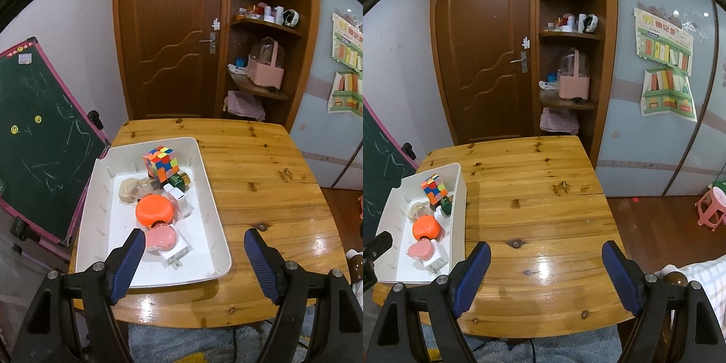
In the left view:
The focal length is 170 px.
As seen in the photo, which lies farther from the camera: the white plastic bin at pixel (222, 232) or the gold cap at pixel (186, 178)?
The gold cap is the more distant one.
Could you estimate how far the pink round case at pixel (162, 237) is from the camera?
Estimated at 28.9 centimetres.
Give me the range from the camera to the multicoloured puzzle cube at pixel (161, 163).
About 36.0 centimetres from the camera.
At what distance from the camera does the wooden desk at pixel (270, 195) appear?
39.1 centimetres, roughly.
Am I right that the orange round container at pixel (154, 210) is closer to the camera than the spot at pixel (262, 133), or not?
yes
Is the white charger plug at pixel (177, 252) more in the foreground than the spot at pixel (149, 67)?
yes
